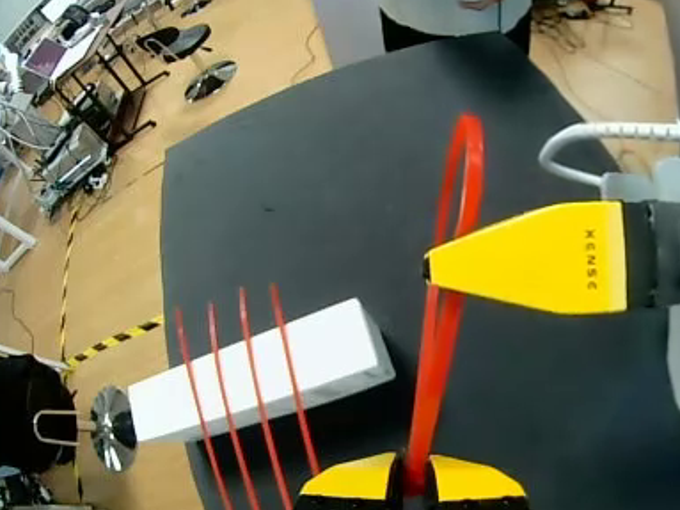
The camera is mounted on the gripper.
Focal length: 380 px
- the white box located at <261, 372> camera depth (cm): 32
- farther of the point at <157, 372> and the black table located at <302, 196>: point at <157, 372>
- the point at <103, 301> z-depth (cm): 167
- estimated depth of the point at <494, 201> (cm): 45
- camera range to the point at <222, 70> (cm): 213
- the point at <389, 500> distance from lens (cm): 7
